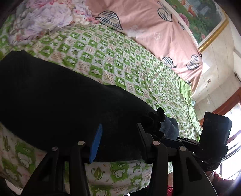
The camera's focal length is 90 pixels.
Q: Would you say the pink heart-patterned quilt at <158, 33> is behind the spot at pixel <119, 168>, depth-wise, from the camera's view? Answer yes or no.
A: yes
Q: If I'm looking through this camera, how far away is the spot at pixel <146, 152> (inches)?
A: 2.7 inches
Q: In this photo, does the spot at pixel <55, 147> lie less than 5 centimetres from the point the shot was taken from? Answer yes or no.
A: no
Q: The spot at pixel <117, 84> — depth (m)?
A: 0.263 metres
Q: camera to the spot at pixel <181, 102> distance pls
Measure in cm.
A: 56.9 centimetres
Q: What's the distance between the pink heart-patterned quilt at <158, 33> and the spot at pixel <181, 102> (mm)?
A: 510 millimetres
